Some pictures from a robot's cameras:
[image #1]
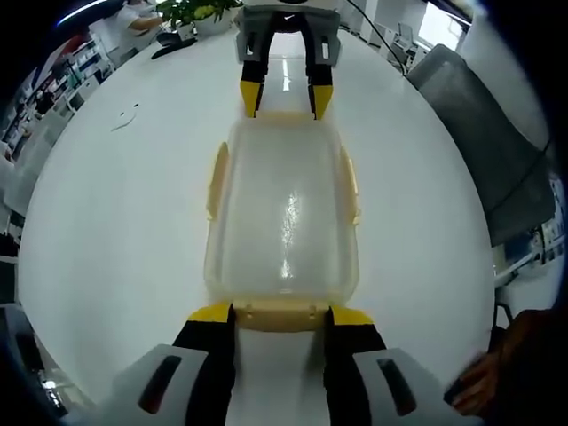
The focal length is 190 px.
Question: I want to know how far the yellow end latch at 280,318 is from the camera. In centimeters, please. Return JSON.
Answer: {"answer_cm": 10.8}

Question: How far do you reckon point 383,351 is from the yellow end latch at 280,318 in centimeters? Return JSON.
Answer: {"answer_cm": 6.9}

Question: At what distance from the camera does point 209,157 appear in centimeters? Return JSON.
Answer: {"answer_cm": 16.7}

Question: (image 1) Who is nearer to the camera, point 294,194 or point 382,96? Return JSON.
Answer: {"answer": "point 294,194"}

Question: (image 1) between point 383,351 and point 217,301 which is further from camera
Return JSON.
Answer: {"answer": "point 217,301"}

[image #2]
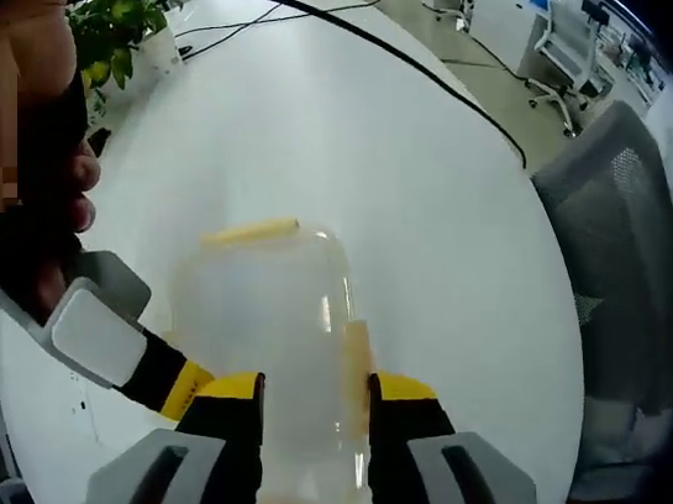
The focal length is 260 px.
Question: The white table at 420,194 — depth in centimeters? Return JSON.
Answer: {"answer_cm": 23.3}

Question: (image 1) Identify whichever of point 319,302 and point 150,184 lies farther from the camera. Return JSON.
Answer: {"answer": "point 150,184"}

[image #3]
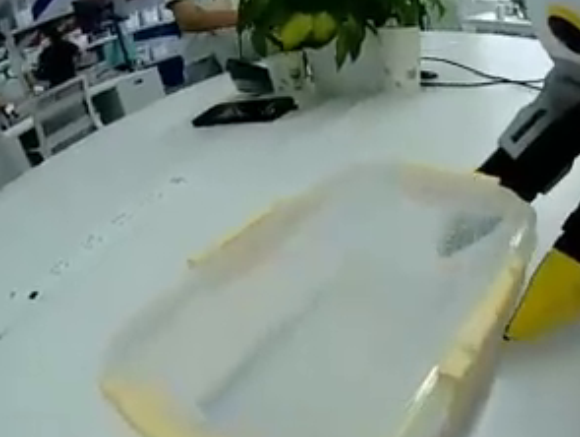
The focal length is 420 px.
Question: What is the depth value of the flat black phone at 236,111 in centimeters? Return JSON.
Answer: {"answer_cm": 67.2}

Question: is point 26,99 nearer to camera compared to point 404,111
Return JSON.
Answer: {"answer": false}

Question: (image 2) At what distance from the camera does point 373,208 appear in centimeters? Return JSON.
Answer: {"answer_cm": 23.0}

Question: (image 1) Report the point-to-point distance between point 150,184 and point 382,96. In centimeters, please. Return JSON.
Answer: {"answer_cm": 35.1}

